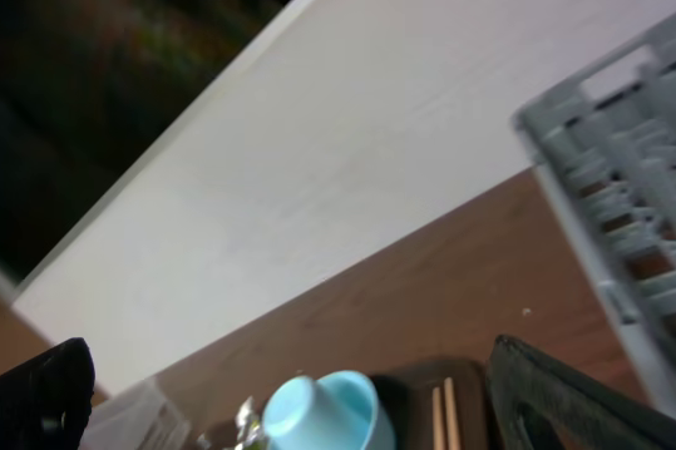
- How far are the pincers' tips from the pale-blue cup?
Options: 0.177m | 0.372m | 0.257m
- 0.257m
- The grey rack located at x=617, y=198, relative to the gripper: left side or right side?
Options: right | left
- right
- If the end effector travels 0.2m straight along where it's pointed, does it stop short of the grey rack?
Options: Yes | No
- Yes
